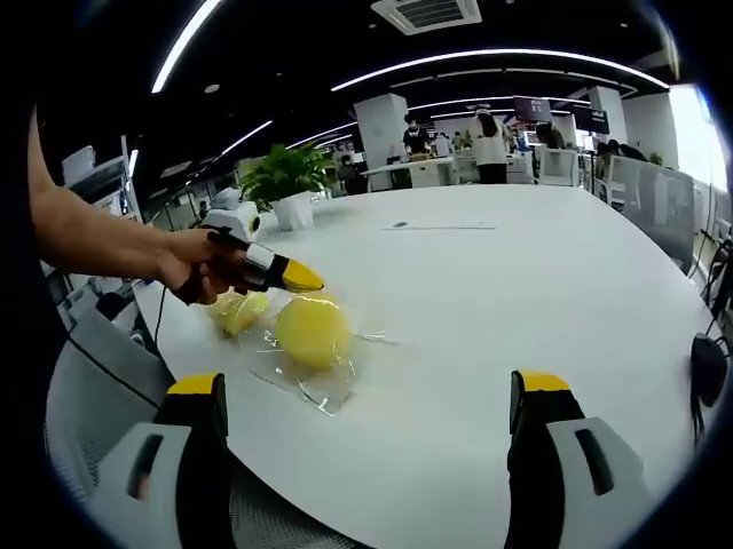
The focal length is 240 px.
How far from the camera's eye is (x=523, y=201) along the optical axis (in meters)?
0.626

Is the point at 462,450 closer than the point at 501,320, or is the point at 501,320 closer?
the point at 462,450

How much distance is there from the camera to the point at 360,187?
4486 millimetres

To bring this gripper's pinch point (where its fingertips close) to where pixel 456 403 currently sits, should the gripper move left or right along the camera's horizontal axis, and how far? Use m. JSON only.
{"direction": "right", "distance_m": 0.064}

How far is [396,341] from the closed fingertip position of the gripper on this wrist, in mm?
138

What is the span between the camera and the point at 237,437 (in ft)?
0.557

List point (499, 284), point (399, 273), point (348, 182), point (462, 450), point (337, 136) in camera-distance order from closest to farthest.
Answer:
point (462, 450) < point (499, 284) < point (399, 273) < point (348, 182) < point (337, 136)

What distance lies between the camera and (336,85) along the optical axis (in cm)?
344.3

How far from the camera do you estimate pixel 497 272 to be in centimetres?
33.2

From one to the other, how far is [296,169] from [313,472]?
2.767ft

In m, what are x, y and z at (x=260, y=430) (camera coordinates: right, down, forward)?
(-0.104, 0.156, 0.178)

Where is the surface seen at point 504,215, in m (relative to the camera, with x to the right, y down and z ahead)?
(0.354, -0.141, 0.545)

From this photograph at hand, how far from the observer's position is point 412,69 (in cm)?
343.3

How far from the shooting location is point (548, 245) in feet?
1.199

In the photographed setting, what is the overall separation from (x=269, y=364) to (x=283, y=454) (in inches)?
5.08

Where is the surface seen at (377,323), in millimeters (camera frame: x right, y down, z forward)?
(12, 67, 299)

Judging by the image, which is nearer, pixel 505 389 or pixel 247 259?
pixel 505 389

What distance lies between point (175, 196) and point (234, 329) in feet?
22.023

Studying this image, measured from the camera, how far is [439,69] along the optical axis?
11.170ft

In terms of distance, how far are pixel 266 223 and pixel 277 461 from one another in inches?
47.90

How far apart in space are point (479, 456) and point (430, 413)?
6.0cm

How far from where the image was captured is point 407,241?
0.518 meters

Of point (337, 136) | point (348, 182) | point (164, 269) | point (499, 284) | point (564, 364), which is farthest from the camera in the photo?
point (337, 136)

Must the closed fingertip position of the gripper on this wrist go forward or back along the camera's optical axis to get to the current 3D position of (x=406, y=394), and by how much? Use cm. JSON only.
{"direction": "forward", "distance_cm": 6.9}

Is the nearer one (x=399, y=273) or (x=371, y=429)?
(x=371, y=429)

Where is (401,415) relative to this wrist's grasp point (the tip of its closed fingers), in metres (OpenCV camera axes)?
(0.017, 0.069, 0.049)

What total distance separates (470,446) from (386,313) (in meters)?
0.201
